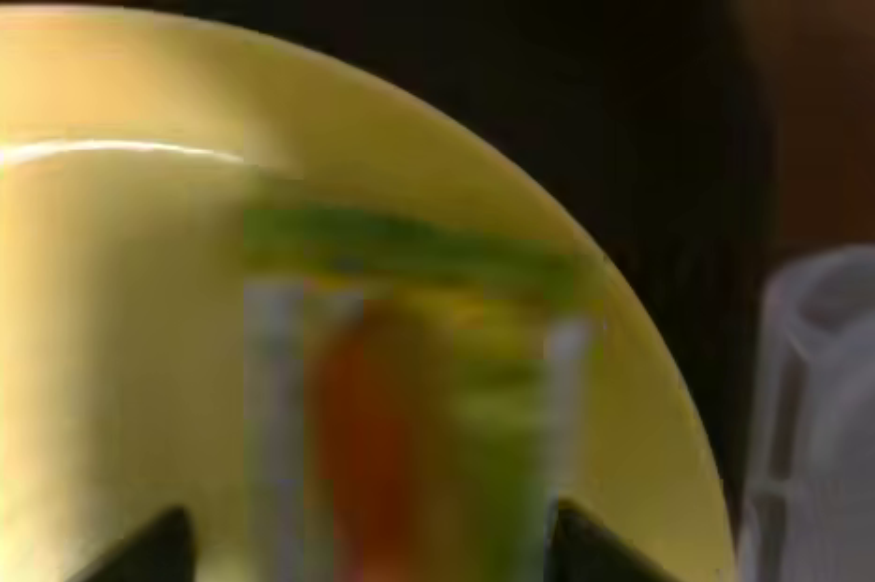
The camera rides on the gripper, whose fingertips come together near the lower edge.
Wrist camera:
1. How far forward is the green-and-orange snack wrapper at [392, 431], measured from the fingertips along where the gripper points? A rough figure will do. Say it as you would aloud.
Twelve millimetres
2. Determine the lateral and vertical displacement of the end effector required to align it with the green-and-orange snack wrapper at [392, 431] in the tool frame. A rough figure will do. Say it as you would aloud.
Right: six millimetres / up: sixteen millimetres
